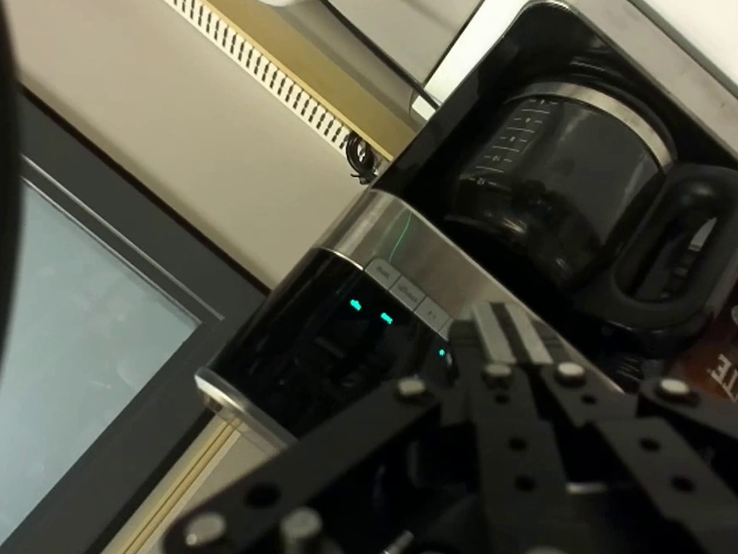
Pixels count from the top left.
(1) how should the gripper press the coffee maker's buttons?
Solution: gently, one at a time
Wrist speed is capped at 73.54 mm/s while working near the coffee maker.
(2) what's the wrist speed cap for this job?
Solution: 73.54 mm/s
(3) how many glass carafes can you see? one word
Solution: One
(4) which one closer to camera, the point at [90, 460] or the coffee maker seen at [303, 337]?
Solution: the coffee maker seen at [303, 337]
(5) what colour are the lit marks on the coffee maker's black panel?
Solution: cyan-green
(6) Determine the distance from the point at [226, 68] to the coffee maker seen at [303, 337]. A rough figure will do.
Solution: 22 inches
